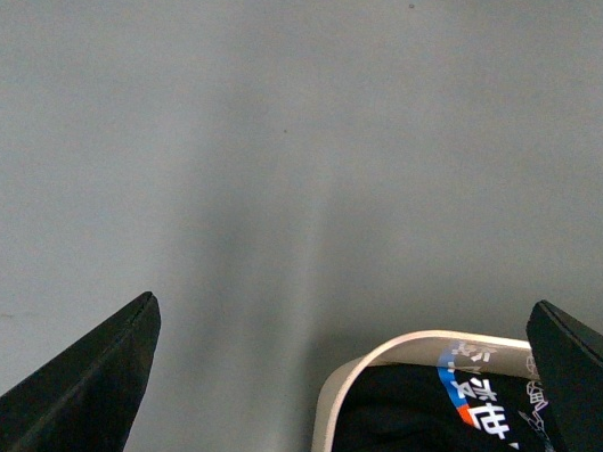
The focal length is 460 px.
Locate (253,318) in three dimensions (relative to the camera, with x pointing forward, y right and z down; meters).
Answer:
(0.408, -0.043, 0.083)

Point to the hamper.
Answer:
(391,347)

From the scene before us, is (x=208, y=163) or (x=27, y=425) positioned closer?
(x=27, y=425)

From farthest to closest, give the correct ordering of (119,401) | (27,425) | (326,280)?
(326,280)
(119,401)
(27,425)

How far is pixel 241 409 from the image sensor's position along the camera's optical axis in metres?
0.381

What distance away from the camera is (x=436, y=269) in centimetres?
43.9

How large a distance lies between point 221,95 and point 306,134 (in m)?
0.101

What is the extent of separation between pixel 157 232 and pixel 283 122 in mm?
171

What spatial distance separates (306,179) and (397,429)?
0.796 ft

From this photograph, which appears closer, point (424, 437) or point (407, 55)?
point (424, 437)

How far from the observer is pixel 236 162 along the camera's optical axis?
463 mm

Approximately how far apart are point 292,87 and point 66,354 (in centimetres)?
45.0

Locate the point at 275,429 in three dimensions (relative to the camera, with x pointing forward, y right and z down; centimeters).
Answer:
(37.7, -2.2, 17.0)

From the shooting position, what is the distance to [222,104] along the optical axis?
48.3 centimetres

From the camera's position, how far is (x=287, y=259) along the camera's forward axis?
428 millimetres

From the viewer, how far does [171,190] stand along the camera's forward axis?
453mm

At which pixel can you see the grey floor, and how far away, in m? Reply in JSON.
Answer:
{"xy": [277, 120], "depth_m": 0.479}

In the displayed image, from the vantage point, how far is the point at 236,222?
44.3 centimetres

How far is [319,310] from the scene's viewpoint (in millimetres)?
412
